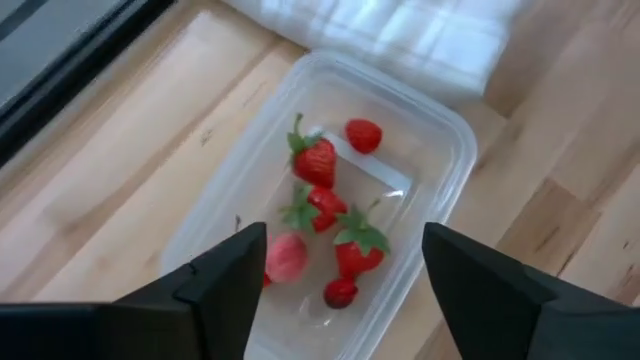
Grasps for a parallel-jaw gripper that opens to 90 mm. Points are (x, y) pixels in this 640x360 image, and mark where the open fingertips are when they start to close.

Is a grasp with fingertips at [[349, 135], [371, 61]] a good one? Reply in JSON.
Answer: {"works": true}

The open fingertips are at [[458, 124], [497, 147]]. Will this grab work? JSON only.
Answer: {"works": false, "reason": "finger_hits_object"}

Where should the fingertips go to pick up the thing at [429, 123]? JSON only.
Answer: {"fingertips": [[222, 142], [297, 187]]}

